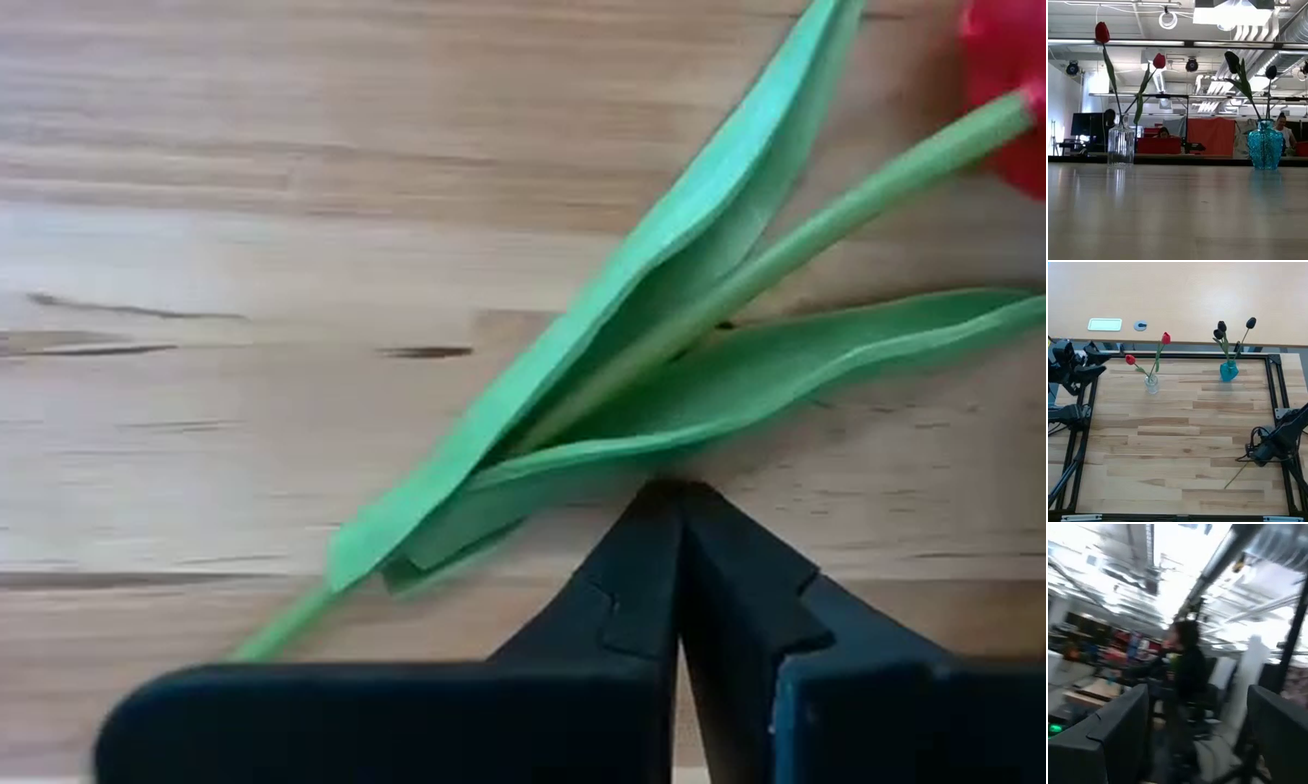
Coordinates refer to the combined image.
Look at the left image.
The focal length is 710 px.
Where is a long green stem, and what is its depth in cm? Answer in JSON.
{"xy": [779, 249], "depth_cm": 8.6}
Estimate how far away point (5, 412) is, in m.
0.09
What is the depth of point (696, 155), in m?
0.09
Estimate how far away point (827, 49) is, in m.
0.08
